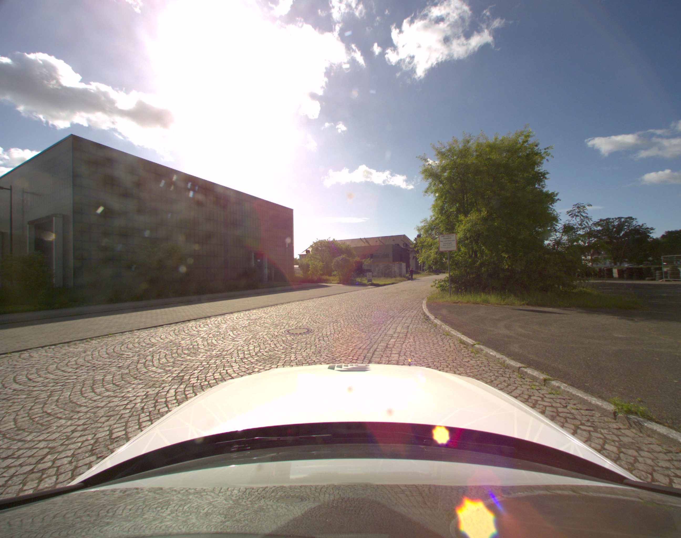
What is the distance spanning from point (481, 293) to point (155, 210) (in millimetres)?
24100

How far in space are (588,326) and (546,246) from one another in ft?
25.2

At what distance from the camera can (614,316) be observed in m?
6.97

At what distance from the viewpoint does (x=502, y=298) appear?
10.1 metres

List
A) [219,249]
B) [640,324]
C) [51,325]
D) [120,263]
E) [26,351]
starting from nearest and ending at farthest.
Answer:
[26,351] < [640,324] < [51,325] < [120,263] < [219,249]

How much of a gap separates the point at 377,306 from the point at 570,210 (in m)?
8.65

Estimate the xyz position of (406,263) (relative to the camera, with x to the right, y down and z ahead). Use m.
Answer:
(10.43, -0.67, 43.76)

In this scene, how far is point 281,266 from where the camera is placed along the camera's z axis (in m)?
34.5

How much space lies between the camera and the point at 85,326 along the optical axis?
23.1 ft

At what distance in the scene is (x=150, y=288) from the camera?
46.0 feet

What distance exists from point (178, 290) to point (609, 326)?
61.3ft

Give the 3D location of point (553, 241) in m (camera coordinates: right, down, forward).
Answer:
(9.94, -1.23, 12.18)

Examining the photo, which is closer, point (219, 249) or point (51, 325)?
point (51, 325)

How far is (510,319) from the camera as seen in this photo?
6.73m

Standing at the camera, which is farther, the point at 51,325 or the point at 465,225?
the point at 465,225

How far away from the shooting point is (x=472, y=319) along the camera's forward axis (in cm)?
684

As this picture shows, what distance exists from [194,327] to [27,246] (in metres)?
24.9

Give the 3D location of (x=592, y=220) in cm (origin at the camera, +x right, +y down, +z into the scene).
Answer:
(943, -176, 972)

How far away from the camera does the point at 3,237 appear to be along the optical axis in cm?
2277

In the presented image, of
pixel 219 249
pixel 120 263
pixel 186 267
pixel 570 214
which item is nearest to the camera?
pixel 570 214

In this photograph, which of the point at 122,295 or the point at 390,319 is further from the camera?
the point at 122,295

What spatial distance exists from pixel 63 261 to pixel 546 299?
1076 inches

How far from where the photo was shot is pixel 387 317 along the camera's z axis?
7.95m
